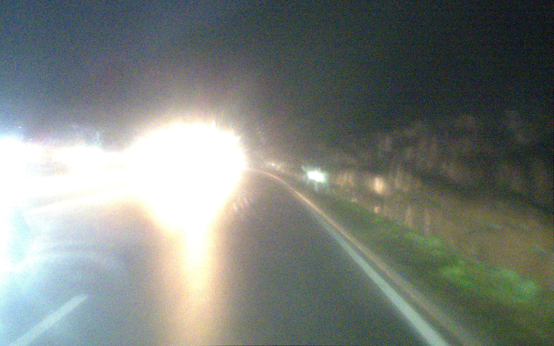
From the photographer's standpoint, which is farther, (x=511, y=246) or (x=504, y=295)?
(x=511, y=246)

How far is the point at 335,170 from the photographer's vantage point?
37.8 metres

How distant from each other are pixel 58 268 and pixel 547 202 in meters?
6.56

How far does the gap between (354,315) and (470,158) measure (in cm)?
536

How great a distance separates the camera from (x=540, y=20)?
25.7 m

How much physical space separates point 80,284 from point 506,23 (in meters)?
20.0

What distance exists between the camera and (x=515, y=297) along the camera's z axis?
962 cm

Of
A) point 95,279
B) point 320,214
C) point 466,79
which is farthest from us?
point 466,79

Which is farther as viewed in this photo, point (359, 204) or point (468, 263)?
point (359, 204)

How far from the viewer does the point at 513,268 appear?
1081 centimetres

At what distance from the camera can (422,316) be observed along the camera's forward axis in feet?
31.4

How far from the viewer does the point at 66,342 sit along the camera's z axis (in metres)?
8.06

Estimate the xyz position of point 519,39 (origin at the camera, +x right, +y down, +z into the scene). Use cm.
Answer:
(683, -363, 2768)

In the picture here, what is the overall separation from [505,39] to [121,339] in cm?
2210

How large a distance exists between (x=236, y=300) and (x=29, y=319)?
2.39m

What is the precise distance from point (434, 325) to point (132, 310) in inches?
122

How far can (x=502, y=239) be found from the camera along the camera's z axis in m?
11.5

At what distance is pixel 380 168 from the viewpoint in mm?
24533

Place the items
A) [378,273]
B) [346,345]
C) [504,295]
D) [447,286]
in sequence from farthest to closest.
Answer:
[378,273]
[447,286]
[504,295]
[346,345]

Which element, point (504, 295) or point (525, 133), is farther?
point (525, 133)

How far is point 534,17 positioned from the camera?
25.6 m

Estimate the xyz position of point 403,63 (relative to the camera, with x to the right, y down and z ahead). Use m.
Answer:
(6.47, -5.32, 49.65)

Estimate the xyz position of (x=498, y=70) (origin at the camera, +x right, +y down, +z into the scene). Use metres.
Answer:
(6.74, -2.98, 29.86)
